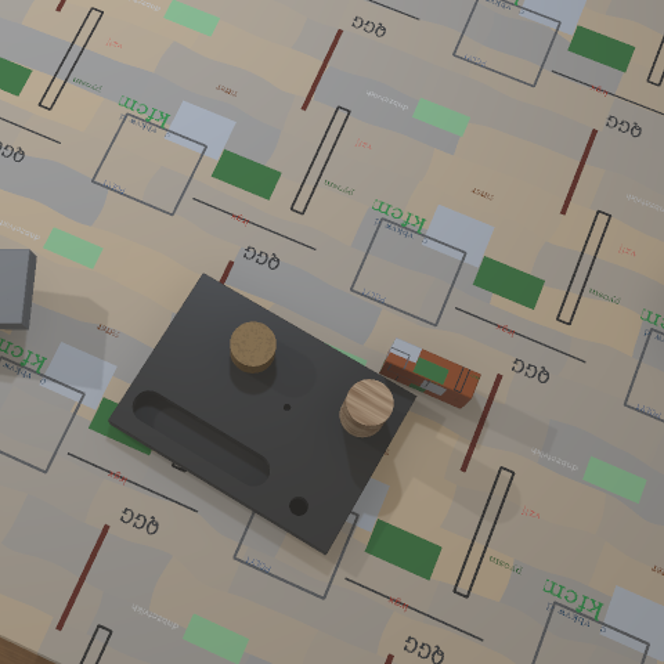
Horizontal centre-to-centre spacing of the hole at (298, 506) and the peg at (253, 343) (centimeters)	13
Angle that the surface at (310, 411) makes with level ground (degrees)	0
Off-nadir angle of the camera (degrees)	16
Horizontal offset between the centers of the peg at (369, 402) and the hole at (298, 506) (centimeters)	9
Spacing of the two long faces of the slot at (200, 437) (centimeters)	3
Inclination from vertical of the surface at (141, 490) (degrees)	90
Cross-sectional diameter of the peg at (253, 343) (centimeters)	4
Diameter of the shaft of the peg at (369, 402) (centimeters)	4
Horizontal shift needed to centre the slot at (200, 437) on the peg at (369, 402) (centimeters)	13
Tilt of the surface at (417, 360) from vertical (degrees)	90
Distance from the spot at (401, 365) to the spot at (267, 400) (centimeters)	11
